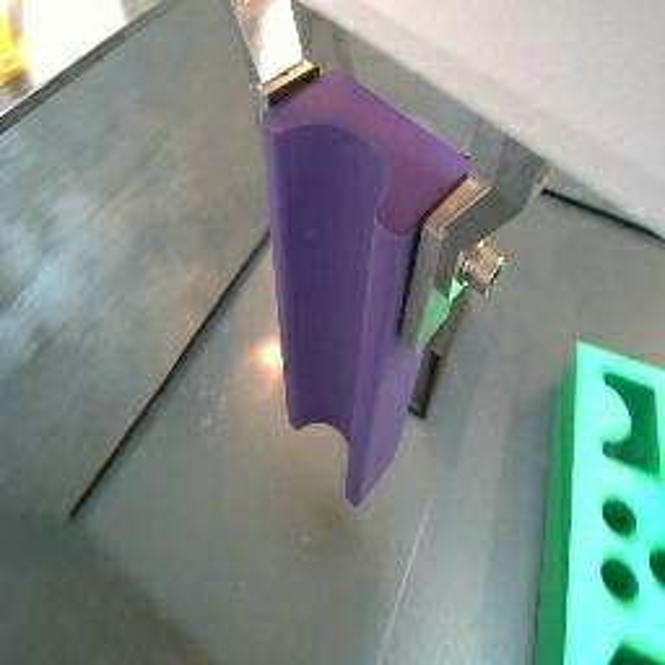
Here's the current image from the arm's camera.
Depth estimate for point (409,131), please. Looks like 128 mm.
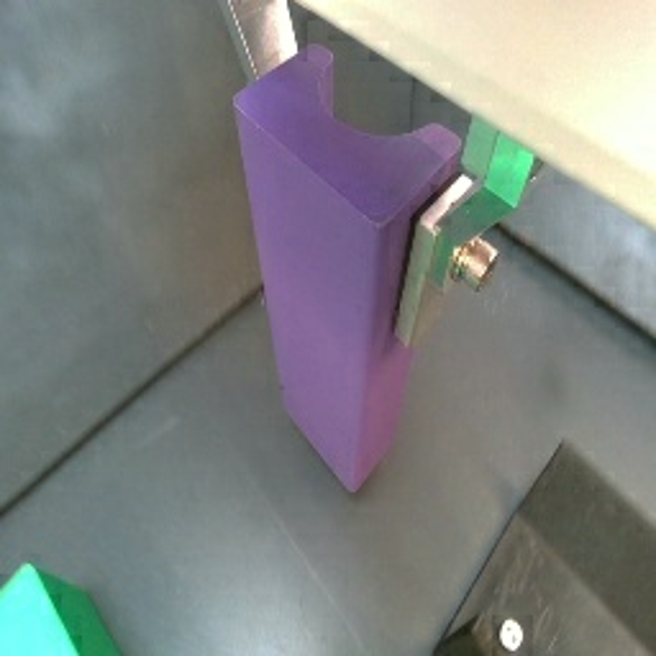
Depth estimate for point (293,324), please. Looks like 180 mm.
